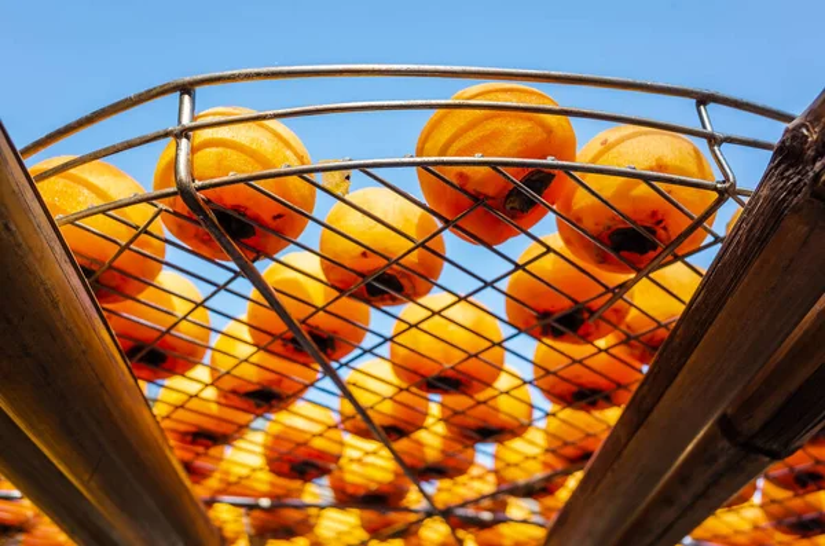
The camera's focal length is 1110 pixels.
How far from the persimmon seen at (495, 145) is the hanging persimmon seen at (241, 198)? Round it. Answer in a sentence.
A straight line from the hanging persimmon seen at (241, 198) to the persimmon seen at (495, 145) would be 11cm long.
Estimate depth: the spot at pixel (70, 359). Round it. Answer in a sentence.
The estimated depth of the spot at pixel (70, 359) from the camera is 37cm.
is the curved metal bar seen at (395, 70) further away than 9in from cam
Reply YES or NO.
YES
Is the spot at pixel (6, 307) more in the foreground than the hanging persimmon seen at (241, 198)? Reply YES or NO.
YES
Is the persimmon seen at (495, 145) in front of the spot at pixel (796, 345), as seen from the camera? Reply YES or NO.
NO
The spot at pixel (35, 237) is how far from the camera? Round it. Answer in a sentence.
Measured from the camera, the spot at pixel (35, 237) is 34cm away.
